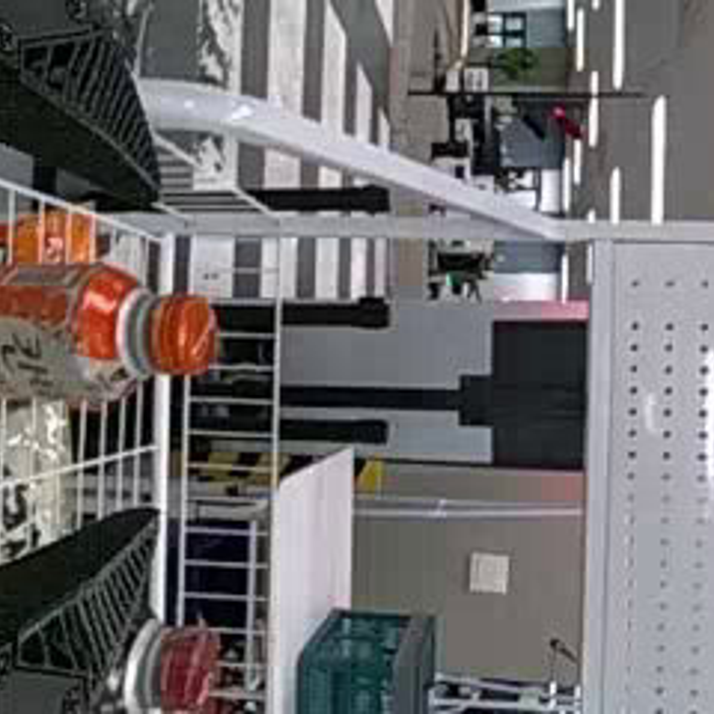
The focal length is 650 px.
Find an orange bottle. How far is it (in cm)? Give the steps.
Position in the image: (19, 331)
Endpoints: (59, 266), (59, 397)
Span in the image = 397 - 266 = 131 px
Physical span ≈ 6.0 cm
Depth = focal length * physical span / span in the image = 650 * 6.0 / 131 = 29.8 cm
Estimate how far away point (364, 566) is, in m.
2.182
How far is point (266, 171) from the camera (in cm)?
313.3
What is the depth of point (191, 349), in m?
0.297
